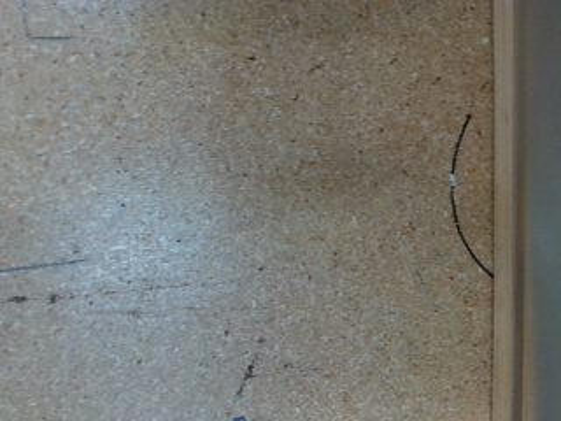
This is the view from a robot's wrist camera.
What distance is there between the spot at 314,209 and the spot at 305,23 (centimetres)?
8 cm

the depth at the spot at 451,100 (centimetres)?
23 cm

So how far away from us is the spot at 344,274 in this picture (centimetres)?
23 cm

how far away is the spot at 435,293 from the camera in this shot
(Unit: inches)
10 in

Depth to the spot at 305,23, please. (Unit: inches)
9 in

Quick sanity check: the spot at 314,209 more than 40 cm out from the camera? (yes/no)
No

